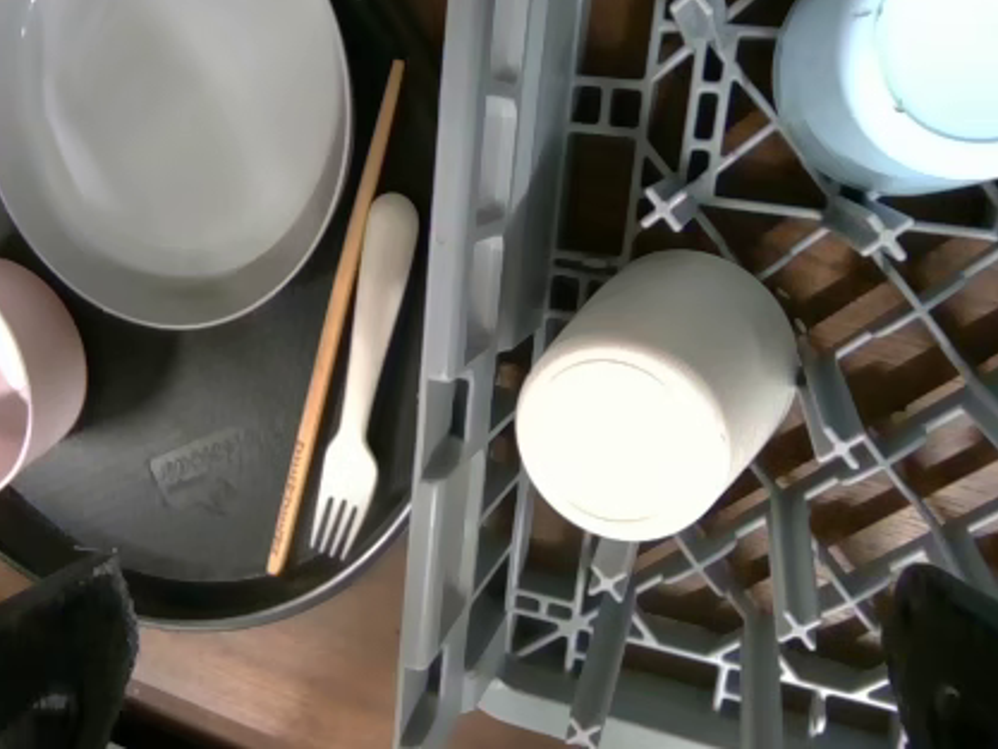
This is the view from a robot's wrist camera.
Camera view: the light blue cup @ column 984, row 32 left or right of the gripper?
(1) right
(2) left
1
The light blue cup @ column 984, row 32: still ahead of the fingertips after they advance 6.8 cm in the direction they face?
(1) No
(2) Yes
2
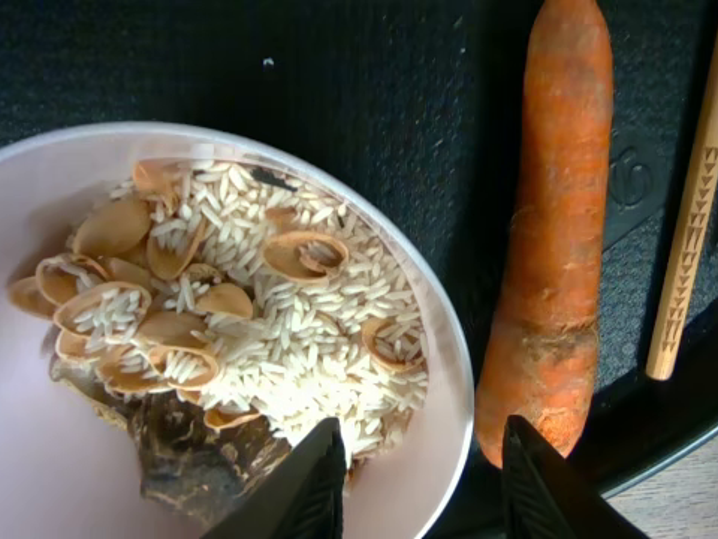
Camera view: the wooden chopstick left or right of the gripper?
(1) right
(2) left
1
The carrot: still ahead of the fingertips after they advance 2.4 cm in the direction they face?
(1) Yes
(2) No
1
